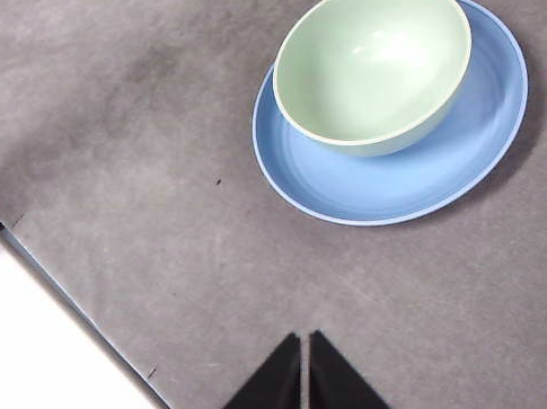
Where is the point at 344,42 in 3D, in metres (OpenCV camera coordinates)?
(0.056, -0.127, 0.403)

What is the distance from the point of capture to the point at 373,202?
365 mm

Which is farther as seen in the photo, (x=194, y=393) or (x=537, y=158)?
(x=194, y=393)

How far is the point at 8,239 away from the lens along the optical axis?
0.507 metres

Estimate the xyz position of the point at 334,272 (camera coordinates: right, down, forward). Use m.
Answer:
(0.043, 0.048, 0.359)

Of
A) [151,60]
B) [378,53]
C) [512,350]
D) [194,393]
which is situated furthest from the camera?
[151,60]

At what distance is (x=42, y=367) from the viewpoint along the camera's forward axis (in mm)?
420

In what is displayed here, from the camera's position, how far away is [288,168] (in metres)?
0.398

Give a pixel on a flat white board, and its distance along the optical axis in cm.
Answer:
(12, 387), 42.3 cm

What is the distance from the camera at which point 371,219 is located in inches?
13.73

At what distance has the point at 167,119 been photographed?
0.482 meters

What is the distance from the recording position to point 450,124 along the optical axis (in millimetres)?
367

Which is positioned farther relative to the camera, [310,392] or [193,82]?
[193,82]

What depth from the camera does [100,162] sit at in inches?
19.33

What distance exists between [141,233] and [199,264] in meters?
0.066

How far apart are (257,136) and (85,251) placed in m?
0.186

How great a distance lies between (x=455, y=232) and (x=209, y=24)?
1.057ft

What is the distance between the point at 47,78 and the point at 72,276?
24.5 centimetres
